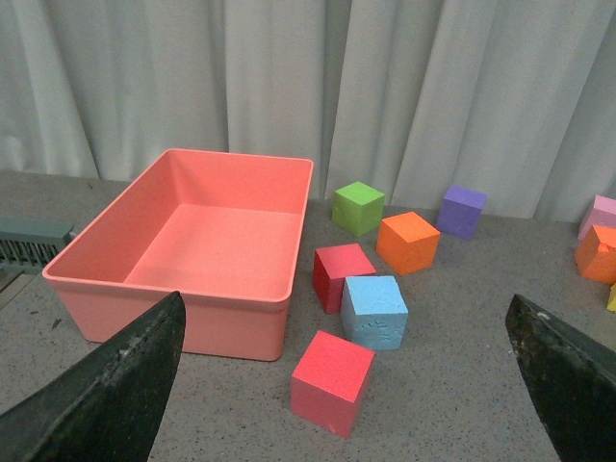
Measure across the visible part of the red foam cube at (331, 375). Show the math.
Physical span: about 8.1 cm
Endpoints: (313, 423), (346, 340)
Span in the image = sqrt((346 - 313)^2 + (423 - 340)^2) = 89 px
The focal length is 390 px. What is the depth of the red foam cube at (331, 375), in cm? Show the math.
Distance from the camera = focal length * physical span / span in the image = 390 * 8.1 / 89 = 35.5 cm
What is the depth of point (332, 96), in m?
0.637
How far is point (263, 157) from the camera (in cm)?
62.0
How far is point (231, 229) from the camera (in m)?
0.623
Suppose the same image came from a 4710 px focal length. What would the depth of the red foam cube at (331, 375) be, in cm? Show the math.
Distance from the camera = focal length * physical span / span in the image = 4710 * 8.1 / 89 = 428.7 cm
